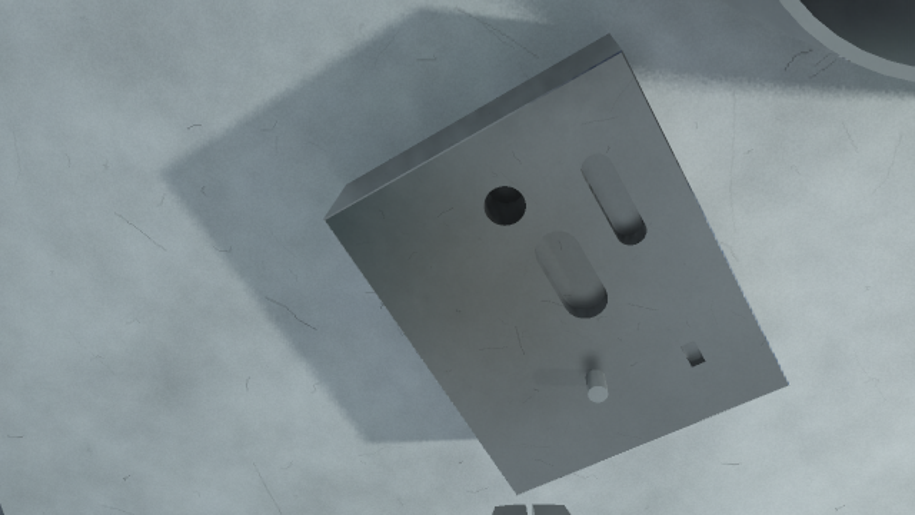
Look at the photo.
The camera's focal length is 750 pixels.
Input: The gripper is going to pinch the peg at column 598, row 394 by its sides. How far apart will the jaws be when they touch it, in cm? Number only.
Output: 0.7
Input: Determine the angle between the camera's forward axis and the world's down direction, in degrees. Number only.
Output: 25
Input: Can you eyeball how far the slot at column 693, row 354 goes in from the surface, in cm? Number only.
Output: 0.3
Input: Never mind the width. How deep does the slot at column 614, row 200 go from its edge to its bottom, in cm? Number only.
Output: 0.8
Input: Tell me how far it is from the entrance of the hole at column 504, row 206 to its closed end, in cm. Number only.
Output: 2.2
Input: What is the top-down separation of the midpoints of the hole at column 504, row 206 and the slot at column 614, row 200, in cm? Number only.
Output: 3.5
